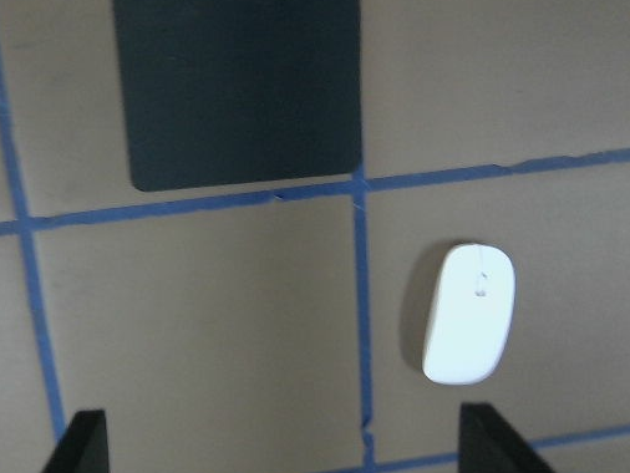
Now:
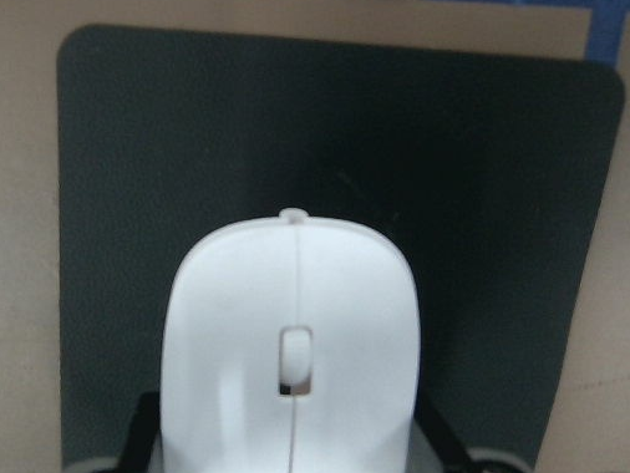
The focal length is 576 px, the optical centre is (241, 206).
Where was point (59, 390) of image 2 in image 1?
[113, 56]
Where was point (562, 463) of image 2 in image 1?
[372, 66]
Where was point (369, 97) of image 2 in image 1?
out of view
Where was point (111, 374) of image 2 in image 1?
[138, 43]
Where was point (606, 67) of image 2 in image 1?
out of view
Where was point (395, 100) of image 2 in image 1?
out of view
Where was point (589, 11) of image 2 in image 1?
out of view
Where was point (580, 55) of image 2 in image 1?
out of view
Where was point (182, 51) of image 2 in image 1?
out of view
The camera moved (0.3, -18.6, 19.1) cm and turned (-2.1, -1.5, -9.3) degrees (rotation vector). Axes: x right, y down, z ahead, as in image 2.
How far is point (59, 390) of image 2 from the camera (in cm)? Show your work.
In image 1: (113, 56)
Lens distortion: small
Without the rotation = (113, 56) rotated by (2.1, 1.5, 9.3) degrees = (155, 16)
Shift in y = 16 - 390 = -374 px
Pixels from centre = 16 - 206 = -190 px
Depth = (focal length * move down - pixels from centre * move ahead) / shift = (576 * (-18.6) - (-190) * 19.1) / (-374) = (-10713.6 - (-3629)) / (-374) = -7084.6 / (-374) = 18.9 cm
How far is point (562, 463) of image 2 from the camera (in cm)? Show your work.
In image 1: (372, 66)
Lens distortion: small
Without the rotation = (372, 66) rotated by (2.1, 1.5, 9.3) degrees = (412, 67)
Shift in y = 67 - 463 = -396 px
Pixels from centre = 67 - 206 = -139 px
Depth = (focal length * move down - pixels from centre * move ahead) / shift = (576 * (-18.6) - (-139) * 19.1) / (-396) = (-10713.6 - (-2654.9)) / (-396) = -8058.7 / (-396) = 20.4 cm
